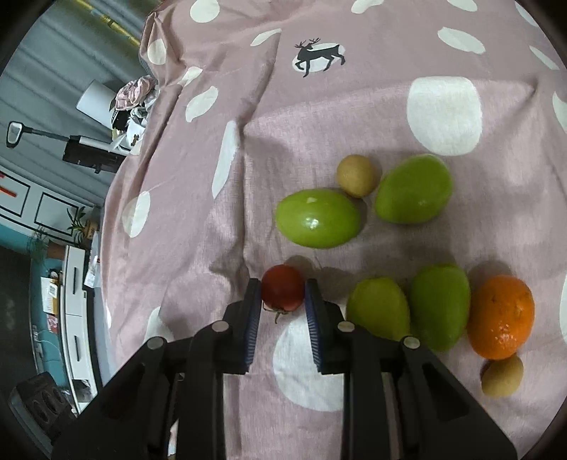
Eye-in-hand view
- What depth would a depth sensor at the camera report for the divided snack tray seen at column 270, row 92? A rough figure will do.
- There isn't a divided snack tray in this view.
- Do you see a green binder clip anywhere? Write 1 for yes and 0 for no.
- 0
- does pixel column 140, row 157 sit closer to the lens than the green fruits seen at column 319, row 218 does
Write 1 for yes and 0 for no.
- 0
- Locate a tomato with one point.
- column 284, row 288
